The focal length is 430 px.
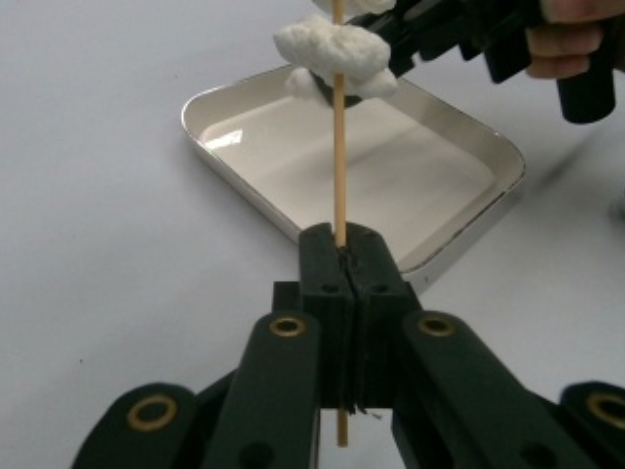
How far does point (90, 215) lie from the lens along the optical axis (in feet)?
0.604

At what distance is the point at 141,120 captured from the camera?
0.774 feet

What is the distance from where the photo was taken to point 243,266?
0.180 m

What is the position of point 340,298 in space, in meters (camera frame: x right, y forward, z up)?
(0.005, 0.078, -0.012)

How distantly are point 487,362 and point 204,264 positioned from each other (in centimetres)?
13.6

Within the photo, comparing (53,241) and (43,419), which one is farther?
(53,241)

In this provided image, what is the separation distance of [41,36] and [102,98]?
89mm

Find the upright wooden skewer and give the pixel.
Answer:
(338, 147)

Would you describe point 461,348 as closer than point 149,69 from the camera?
Yes

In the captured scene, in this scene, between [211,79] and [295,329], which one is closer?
[295,329]

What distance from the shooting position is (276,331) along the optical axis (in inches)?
2.74

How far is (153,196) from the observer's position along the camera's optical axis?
0.651ft

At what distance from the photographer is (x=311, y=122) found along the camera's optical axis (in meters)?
0.258

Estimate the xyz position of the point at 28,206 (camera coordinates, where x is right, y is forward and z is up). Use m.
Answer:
(-0.126, 0.182, 0.013)

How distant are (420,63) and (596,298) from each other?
8.87 inches

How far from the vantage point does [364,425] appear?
0.142 metres

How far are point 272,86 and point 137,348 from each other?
17.8 cm

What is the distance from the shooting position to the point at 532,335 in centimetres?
18.4
